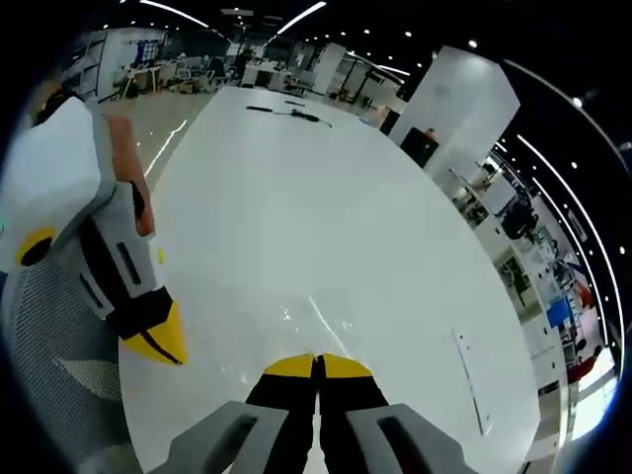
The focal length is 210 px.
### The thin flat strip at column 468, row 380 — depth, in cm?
The camera sees the thin flat strip at column 468, row 380 at a depth of 29.6 centimetres.

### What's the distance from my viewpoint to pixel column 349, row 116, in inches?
The depth of pixel column 349, row 116 is 51.0 inches.

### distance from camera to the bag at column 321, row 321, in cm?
The z-distance from the camera to the bag at column 321, row 321 is 28.1 centimetres.

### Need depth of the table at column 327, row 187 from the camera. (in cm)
The range from the camera to the table at column 327, row 187 is 50.3 centimetres.

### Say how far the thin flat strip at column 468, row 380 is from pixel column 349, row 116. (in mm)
The thin flat strip at column 468, row 380 and pixel column 349, row 116 sit about 1636 millimetres from each other.

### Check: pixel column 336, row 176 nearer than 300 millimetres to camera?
no

